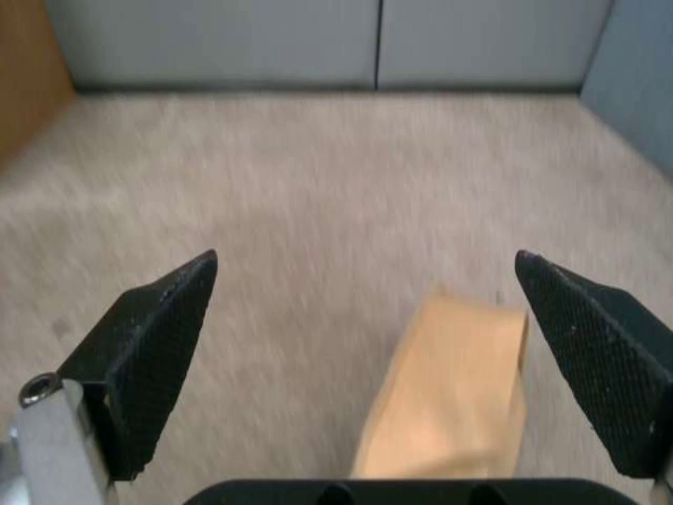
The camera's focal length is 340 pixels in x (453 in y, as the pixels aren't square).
Query: Compare the depth of point (607, 63) and point (589, 445); which is closer to the camera?
Result: That's point (589, 445).
Query: What's the distance from my viewpoint to point (453, 31)?
Result: The depth is 56.5 cm.
Query: Could you check which is nearer to the camera, point (604, 472) or point (655, 34)?
Result: Point (604, 472) is the nearer one.
Query: From this vantage point, how far off is point (442, 48)?
Result: Estimated at 58.0 cm.
Query: Tell me how far into the scene point (569, 60) sits, measured from the camera.
Result: I'd estimate 59.3 cm.
